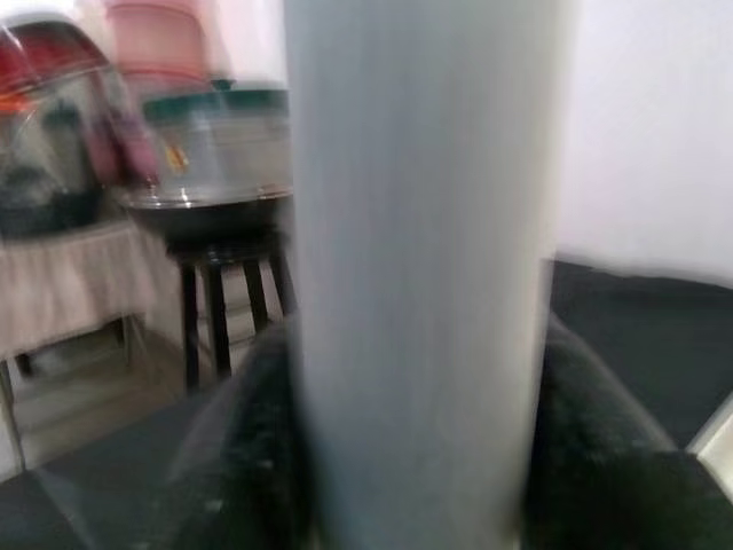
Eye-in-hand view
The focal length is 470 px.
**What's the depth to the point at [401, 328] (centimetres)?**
5.4 cm

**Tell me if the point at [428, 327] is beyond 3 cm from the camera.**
Yes

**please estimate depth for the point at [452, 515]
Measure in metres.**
0.060 m

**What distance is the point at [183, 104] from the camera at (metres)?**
0.795 m

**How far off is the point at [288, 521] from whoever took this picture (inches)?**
2.4 in

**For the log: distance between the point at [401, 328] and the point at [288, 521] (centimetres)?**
3.0 cm

